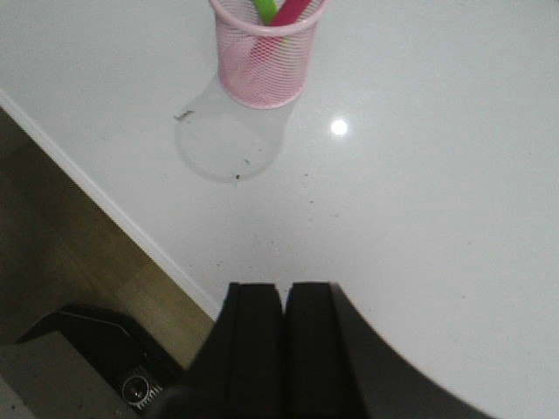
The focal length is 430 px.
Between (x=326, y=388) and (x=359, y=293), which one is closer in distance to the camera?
(x=326, y=388)

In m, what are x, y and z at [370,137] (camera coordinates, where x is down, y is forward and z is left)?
(-0.054, 0.377, -0.082)

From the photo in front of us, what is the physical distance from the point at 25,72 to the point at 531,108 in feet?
1.486

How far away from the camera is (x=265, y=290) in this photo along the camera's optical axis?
0.361 feet

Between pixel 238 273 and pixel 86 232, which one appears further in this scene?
pixel 86 232

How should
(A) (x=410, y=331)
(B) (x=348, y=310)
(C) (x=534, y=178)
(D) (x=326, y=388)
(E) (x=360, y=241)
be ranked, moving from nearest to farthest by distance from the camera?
1. (D) (x=326, y=388)
2. (B) (x=348, y=310)
3. (A) (x=410, y=331)
4. (E) (x=360, y=241)
5. (C) (x=534, y=178)

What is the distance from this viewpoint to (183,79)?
38.6cm

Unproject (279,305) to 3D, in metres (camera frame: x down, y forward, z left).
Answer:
(0.026, 0.106, -0.001)

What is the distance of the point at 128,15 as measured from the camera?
0.408 metres

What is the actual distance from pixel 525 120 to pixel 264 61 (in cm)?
24.7

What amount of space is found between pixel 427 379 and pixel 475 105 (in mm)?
374

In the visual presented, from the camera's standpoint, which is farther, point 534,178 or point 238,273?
point 534,178

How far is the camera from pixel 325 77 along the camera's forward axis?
39.6cm

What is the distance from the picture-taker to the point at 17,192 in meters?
1.162

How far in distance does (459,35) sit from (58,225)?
1059mm

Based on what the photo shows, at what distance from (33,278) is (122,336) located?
281mm

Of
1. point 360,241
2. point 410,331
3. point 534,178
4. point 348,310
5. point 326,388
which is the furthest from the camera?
point 534,178

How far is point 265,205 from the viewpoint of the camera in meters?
0.348

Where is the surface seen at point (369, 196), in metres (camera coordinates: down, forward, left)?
(-0.002, 0.356, -0.077)

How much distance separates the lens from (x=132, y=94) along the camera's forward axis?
1.237 feet

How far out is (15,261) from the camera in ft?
3.598

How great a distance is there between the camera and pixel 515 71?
41.2 cm

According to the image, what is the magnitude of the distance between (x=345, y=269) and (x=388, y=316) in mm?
46
